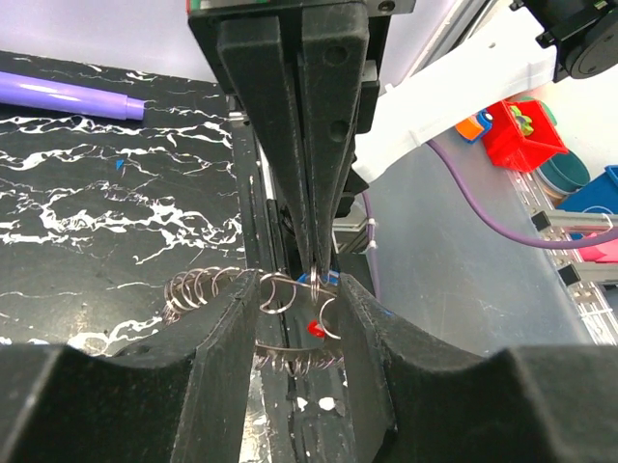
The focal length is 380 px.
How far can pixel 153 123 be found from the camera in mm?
508

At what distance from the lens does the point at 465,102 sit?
1.115 ft

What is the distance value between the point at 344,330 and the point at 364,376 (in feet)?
0.117

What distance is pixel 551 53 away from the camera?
30.2cm

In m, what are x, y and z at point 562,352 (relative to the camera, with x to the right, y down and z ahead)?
(0.023, 0.011, 0.034)

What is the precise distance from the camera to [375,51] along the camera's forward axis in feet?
0.543

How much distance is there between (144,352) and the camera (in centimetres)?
6.9

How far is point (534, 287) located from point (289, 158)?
0.595 meters

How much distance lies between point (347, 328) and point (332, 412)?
323 millimetres

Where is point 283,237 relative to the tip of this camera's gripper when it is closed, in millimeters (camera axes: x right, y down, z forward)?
(-22, -14, 338)

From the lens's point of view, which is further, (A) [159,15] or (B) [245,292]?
(A) [159,15]

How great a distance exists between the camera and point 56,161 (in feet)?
1.419

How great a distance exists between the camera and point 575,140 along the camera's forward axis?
2014 millimetres

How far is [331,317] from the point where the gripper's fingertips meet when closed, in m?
0.066

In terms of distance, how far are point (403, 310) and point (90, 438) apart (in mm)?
487

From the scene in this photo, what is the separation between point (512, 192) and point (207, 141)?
570mm

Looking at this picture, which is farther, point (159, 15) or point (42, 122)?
point (159, 15)

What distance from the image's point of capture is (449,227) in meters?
0.606

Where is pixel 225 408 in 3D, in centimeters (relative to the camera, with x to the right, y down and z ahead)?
(-1.7, 4.0, 8.5)

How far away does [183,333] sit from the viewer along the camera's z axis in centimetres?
8.4

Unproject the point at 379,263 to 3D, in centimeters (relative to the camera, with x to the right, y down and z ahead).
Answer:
(10.7, 4.0, 52.0)

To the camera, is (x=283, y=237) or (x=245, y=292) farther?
(x=283, y=237)

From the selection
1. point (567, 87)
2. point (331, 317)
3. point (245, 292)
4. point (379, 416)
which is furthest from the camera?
point (567, 87)

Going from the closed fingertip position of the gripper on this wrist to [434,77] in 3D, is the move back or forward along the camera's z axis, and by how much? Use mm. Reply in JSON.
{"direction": "forward", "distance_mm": 194}

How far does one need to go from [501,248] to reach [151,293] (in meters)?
0.542

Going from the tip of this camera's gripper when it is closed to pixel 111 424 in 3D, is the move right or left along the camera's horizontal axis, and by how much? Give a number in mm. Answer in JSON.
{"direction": "left", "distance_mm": 19}

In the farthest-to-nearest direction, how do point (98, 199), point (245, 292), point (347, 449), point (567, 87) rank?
point (567, 87) > point (98, 199) > point (347, 449) > point (245, 292)
